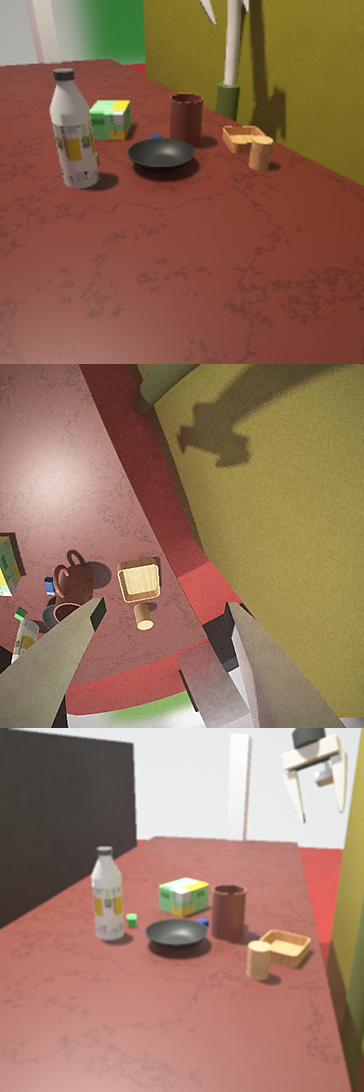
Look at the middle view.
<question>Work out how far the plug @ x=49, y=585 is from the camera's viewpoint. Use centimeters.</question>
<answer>about 31 cm</answer>
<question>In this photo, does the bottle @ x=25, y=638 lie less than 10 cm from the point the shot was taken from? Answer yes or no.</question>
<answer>no</answer>
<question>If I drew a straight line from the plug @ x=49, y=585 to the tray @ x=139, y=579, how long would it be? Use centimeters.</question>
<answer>about 21 cm</answer>
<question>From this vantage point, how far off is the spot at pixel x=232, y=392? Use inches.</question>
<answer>about 9 in</answer>
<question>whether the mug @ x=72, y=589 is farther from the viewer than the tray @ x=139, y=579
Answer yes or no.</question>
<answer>no</answer>
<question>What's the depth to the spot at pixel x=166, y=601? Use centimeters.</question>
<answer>about 48 cm</answer>
